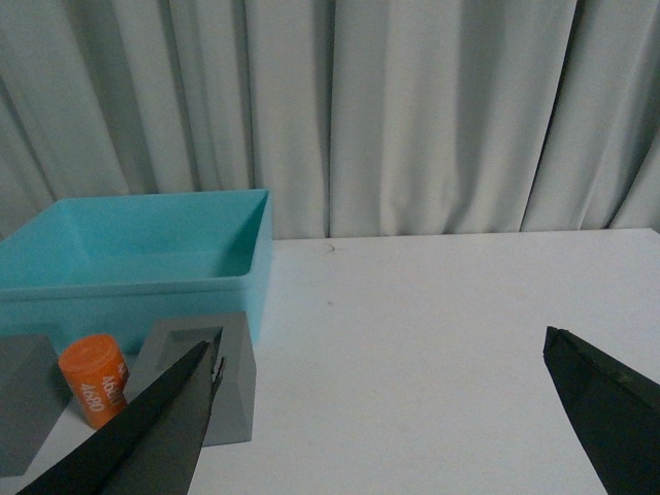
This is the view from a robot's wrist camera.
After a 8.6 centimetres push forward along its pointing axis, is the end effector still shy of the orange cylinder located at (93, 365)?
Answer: Yep
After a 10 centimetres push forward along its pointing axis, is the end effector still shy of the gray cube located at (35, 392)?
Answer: Yep
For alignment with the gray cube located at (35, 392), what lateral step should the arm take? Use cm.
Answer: Left 27.3 centimetres
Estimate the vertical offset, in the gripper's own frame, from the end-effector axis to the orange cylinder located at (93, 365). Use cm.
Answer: Down 18.8 centimetres
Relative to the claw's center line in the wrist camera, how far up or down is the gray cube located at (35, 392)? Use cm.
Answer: Down 22.2 centimetres
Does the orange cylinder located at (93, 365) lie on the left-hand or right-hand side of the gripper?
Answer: Left
